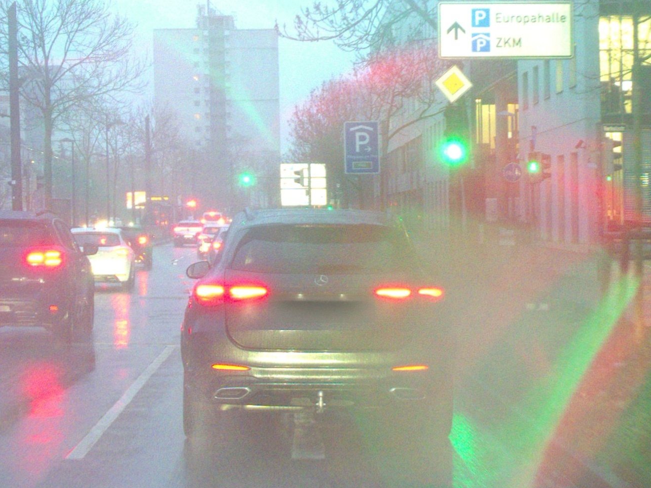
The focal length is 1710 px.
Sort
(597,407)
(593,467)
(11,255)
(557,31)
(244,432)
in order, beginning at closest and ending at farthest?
(593,467), (244,432), (597,407), (11,255), (557,31)

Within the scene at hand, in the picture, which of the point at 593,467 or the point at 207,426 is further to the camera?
the point at 207,426

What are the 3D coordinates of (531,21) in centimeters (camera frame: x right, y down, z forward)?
(300, -323, 2488)

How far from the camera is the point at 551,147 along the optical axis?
4883 centimetres

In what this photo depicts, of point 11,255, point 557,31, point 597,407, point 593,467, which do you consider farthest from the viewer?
point 557,31

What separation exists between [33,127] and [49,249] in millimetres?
1423

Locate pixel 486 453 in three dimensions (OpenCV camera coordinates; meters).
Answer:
(1.00, 1.30, 10.67)

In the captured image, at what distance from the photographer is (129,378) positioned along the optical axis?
10599mm

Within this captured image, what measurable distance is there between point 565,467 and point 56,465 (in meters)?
3.15

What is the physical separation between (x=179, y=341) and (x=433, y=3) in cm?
1499

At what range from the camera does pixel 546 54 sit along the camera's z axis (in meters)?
24.9

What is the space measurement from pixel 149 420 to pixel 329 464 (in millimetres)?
1155

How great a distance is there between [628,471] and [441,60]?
52.7ft

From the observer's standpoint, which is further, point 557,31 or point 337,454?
point 557,31

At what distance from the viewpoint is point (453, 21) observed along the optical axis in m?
24.8

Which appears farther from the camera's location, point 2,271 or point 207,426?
point 2,271

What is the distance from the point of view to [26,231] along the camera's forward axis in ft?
65.9

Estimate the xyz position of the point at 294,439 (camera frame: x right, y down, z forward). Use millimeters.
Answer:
(-196, 1216, 10724)

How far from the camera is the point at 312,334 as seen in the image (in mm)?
10752

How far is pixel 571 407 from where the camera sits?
11893mm

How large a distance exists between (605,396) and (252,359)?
9.74 feet

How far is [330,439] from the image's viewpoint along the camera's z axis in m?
10.7

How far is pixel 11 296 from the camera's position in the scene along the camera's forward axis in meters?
20.0
